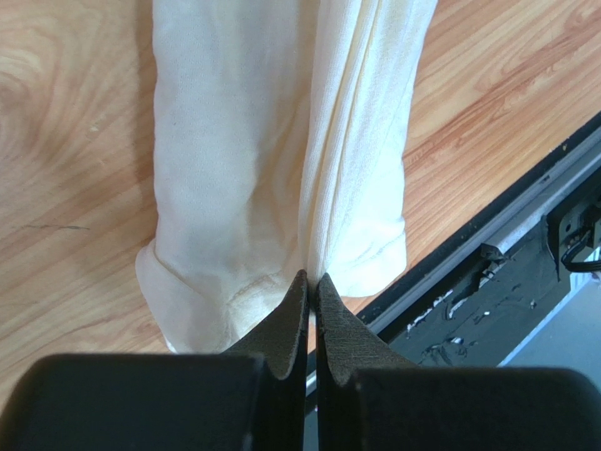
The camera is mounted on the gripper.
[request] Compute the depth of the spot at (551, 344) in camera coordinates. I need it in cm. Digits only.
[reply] 37.3
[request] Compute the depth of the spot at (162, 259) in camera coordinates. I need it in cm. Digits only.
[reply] 15.0
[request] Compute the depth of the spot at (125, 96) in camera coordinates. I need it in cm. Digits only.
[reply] 12.9
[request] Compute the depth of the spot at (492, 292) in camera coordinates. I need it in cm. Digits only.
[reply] 28.3
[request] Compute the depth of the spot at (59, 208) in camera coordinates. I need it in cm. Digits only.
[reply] 13.1
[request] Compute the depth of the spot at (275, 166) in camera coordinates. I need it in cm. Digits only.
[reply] 15.4
